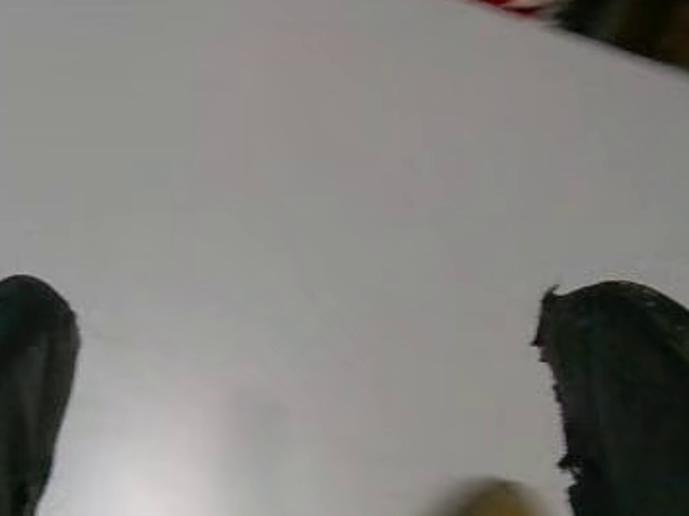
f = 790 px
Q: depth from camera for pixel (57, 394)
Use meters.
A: I'd say 0.091 meters.
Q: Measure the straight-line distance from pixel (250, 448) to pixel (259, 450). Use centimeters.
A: They're about 0.3 centimeters apart.
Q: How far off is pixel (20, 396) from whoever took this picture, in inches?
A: Roughly 3.1 inches.
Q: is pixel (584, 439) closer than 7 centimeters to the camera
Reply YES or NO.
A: NO
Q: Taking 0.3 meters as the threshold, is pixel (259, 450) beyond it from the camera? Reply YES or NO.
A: NO
